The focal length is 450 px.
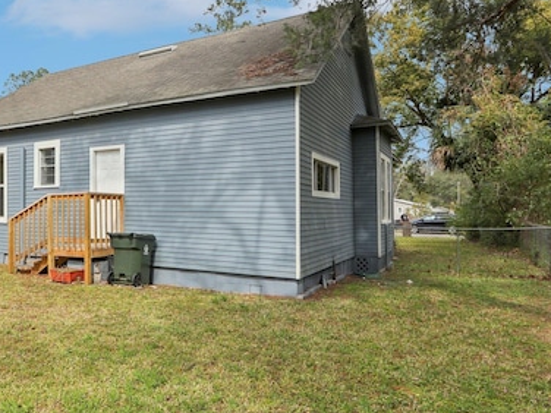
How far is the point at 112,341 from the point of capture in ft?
15.1

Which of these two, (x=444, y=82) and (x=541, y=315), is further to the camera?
(x=444, y=82)

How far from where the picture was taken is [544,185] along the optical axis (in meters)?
14.5

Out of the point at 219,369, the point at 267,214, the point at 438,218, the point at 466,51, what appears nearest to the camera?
the point at 219,369

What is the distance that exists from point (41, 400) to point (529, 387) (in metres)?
3.98

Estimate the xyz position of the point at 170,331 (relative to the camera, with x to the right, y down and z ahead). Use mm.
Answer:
(-1239, 1461, 5133)

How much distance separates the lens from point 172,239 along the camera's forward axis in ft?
26.8

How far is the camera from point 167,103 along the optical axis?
26.1 feet

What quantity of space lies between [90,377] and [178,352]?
0.99m

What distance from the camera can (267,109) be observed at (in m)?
7.44

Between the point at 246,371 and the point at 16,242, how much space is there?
770 centimetres

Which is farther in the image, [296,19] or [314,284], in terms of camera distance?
[296,19]

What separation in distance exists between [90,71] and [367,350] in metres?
11.0

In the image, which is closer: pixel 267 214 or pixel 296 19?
pixel 267 214

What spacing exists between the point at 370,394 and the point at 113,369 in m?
2.17

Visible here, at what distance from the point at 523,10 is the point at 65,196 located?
29.8 ft

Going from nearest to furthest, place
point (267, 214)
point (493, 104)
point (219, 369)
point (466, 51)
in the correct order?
point (219, 369) < point (267, 214) < point (466, 51) < point (493, 104)

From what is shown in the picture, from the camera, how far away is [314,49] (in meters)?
7.17

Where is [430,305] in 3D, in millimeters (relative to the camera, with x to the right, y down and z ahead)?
(2271, 1489, 7357)

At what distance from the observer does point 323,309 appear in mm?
6670

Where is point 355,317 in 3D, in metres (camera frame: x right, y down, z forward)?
(1.03, 1.49, 6.39)

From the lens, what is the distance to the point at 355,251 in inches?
419

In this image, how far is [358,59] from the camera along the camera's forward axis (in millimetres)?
11553
